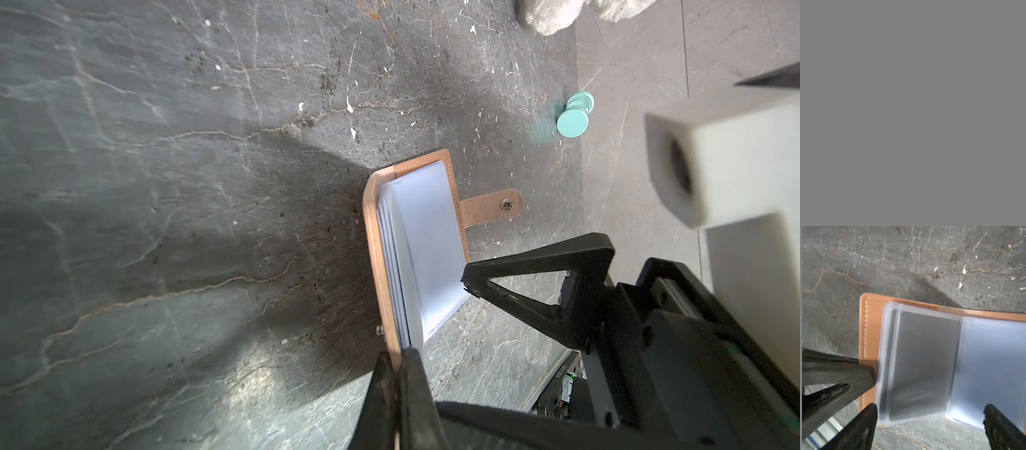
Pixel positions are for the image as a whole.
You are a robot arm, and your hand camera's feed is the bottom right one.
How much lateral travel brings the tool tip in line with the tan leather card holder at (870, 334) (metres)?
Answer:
Left by 0.04 m.
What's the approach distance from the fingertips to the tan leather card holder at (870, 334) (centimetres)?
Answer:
Approx. 2 cm.
